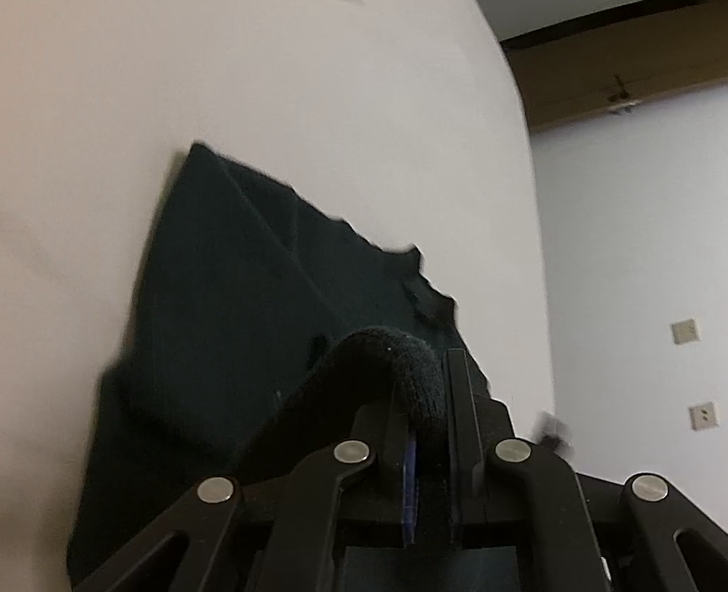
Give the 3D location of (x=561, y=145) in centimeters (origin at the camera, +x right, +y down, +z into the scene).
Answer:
(106.2, -81.1, 213.3)

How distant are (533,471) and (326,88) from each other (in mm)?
399

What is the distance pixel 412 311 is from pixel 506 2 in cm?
347.0

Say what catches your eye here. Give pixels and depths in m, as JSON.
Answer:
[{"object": "white bed", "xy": [158, 39], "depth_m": 0.231}, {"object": "dark green garment", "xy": [244, 304], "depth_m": 0.261}]

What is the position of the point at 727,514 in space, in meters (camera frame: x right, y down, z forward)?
(1.204, 0.822, 1.011)

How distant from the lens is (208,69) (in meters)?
0.269

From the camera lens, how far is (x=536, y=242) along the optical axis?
1.016 meters

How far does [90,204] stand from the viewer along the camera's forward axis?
0.193 m

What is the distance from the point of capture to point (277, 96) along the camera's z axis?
331mm

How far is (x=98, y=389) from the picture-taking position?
185 mm

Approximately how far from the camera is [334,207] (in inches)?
14.77

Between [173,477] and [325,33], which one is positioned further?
[325,33]

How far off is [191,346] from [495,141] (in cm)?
87.7

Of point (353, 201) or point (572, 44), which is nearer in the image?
point (353, 201)

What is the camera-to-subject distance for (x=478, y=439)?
85mm

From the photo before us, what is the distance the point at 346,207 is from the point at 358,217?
0.020 metres

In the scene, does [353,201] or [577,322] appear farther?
[577,322]

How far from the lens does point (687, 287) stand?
1.454 meters
